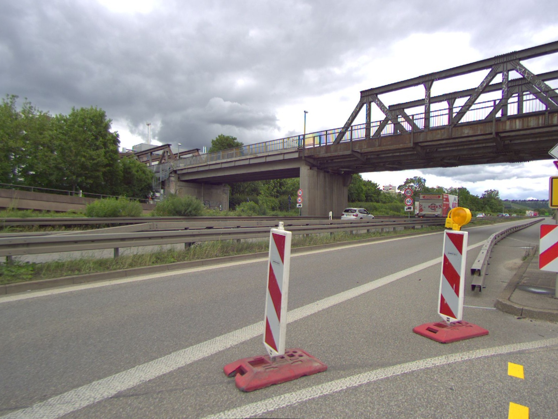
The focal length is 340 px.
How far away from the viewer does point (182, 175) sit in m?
48.4

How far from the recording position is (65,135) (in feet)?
134

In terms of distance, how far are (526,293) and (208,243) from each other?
699cm

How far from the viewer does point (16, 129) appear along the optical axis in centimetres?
3520

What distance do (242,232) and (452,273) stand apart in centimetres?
719

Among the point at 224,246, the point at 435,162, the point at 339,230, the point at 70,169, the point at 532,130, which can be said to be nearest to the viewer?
the point at 224,246

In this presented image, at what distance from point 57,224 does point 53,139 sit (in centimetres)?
2925

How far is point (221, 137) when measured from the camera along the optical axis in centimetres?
6022

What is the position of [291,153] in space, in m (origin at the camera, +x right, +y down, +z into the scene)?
(1.19, -5.12, 33.01)

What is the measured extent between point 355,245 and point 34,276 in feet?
35.3

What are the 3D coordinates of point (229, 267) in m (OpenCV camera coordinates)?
(-1.21, 1.37, 8.39)

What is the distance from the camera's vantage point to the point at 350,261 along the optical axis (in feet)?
32.3

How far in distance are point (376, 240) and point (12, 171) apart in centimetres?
4172

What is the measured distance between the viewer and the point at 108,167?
4349cm

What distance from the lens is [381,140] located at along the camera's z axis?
87.8 feet

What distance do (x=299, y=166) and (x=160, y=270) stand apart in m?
26.0

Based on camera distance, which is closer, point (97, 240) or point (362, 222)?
point (97, 240)

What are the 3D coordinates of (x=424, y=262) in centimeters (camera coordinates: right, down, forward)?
(414, 147, 998)

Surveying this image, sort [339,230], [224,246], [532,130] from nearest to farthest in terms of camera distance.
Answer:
1. [224,246]
2. [339,230]
3. [532,130]

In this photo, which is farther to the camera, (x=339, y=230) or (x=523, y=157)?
(x=523, y=157)

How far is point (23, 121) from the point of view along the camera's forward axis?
36013mm

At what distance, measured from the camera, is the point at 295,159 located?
33709mm

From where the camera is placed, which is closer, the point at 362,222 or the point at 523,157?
the point at 362,222
